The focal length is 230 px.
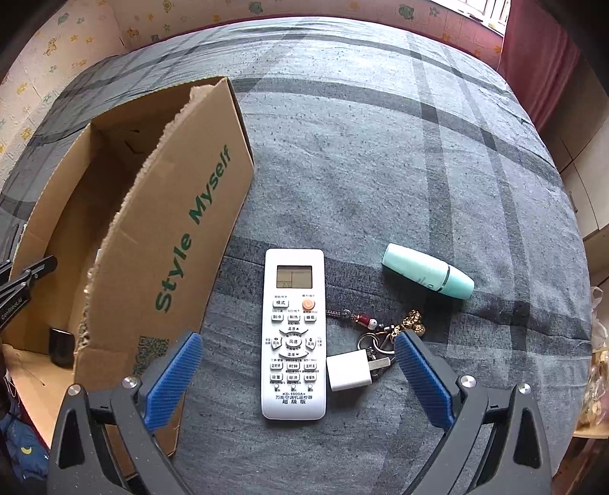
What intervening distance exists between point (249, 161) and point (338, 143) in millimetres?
108

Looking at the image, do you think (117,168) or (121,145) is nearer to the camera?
(121,145)

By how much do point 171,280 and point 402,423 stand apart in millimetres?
202

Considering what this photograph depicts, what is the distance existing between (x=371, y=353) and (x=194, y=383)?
147 mm

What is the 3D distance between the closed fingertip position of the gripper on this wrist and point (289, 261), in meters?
0.07

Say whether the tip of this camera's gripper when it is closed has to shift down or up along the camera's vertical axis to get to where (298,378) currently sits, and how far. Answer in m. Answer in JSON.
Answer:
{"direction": "down", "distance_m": 0.044}

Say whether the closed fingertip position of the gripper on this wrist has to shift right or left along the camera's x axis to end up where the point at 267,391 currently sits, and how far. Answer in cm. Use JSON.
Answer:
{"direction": "left", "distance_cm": 2.5}

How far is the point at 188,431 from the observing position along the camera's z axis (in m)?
0.15

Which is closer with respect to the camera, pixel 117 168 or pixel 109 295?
pixel 109 295

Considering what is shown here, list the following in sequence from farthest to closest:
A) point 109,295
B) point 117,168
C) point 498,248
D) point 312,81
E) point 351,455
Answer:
point 312,81 > point 117,168 > point 498,248 > point 351,455 > point 109,295

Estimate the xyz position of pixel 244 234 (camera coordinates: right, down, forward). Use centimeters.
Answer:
(-5.0, -2.7, 20.5)

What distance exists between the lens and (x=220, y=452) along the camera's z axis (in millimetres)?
140

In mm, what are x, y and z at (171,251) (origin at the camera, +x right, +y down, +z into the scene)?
(-77, -8, 125)

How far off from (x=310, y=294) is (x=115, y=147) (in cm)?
30.3

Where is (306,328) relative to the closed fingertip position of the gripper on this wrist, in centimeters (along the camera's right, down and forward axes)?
(0.3, 1.0, 3.6)

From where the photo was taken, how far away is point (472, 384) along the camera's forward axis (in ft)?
0.20

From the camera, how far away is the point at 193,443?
0.467 ft

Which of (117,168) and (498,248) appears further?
(117,168)

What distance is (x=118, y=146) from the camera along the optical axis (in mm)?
202

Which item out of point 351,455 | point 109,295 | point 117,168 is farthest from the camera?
point 117,168

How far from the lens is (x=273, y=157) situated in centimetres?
23.3

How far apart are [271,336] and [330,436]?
95mm

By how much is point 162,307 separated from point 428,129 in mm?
361

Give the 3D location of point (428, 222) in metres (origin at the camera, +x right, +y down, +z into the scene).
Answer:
(0.125, -0.041, 0.202)

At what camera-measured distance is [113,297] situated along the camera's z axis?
8.5 cm

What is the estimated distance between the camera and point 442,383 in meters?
0.07

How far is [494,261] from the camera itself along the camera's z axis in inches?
7.19
